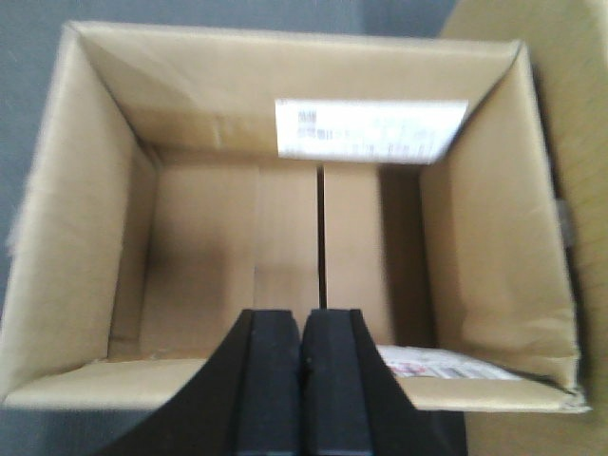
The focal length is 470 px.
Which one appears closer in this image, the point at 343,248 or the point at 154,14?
the point at 343,248

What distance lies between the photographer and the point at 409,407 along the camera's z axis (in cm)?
7.4

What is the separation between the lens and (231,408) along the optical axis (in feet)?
0.231

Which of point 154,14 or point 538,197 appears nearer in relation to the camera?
point 538,197

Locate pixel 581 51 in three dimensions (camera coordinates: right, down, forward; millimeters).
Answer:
(123, -66, 200)

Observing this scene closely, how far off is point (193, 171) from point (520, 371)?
9.48 inches

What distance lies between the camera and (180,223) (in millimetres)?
334

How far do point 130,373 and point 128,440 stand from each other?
150mm

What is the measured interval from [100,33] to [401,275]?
0.235 metres

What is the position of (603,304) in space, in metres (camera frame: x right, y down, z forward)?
(0.122, 0.038, 0.185)

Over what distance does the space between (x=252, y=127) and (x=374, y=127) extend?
0.073m

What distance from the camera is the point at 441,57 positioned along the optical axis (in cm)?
22.5

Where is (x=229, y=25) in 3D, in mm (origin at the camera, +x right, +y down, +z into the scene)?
(-56, -160, 415)

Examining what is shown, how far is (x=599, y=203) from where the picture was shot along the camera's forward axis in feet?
0.630

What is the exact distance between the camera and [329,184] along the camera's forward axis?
34.1cm

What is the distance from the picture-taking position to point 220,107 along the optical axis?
0.264m

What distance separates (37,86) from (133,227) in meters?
0.168

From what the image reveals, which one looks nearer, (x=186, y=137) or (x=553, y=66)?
(x=553, y=66)

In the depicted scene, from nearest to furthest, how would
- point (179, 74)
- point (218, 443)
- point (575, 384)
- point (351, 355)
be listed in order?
point (218, 443), point (351, 355), point (575, 384), point (179, 74)

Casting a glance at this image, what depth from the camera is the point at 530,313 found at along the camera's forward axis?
21.5 cm

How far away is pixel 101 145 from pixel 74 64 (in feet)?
0.145

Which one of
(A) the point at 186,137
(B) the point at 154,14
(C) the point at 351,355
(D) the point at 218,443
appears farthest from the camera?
(B) the point at 154,14

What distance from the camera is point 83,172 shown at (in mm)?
229
